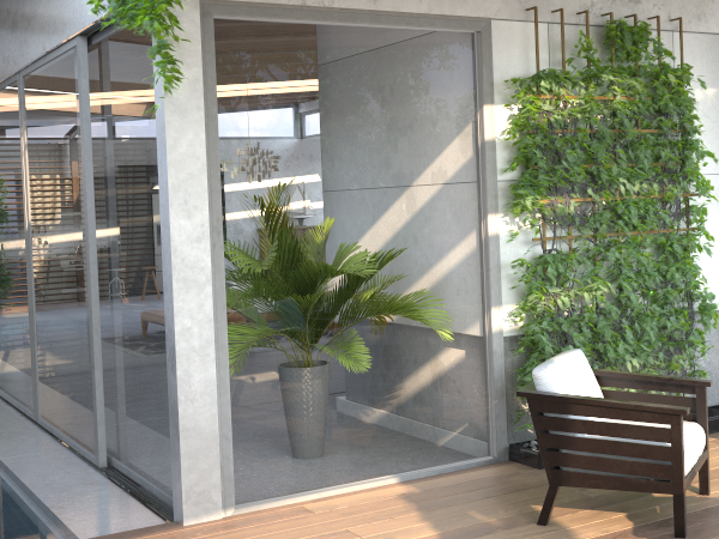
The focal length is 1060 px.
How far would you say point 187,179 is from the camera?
5.37m

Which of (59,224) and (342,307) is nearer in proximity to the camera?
(342,307)

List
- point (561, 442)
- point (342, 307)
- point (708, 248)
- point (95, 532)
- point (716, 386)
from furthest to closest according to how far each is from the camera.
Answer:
point (716, 386) → point (708, 248) → point (342, 307) → point (95, 532) → point (561, 442)

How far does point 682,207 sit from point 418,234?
82.0 inches

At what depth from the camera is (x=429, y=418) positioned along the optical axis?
6181mm

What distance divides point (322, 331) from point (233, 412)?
0.65 m

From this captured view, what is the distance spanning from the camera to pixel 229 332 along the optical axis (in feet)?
18.3

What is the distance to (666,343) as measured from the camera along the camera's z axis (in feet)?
22.2

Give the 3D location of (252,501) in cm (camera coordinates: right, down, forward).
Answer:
(-56, 121, 567)

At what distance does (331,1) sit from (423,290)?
5.60 feet

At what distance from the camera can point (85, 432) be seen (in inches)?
281

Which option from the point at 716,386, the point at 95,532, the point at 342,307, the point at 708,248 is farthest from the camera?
the point at 716,386

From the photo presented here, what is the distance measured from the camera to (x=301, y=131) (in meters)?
5.72

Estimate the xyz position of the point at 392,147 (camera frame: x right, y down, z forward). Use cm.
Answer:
(19, -69, 600)

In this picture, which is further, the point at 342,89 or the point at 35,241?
the point at 35,241

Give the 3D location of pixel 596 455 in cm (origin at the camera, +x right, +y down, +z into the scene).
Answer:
(112, 88, 503)

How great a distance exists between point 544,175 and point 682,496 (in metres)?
2.15

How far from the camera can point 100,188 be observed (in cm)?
679

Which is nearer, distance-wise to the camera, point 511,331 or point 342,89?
point 342,89

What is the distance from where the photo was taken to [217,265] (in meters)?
5.48

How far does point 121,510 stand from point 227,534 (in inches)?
35.5

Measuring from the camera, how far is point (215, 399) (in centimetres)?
549

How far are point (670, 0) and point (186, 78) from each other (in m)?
3.57
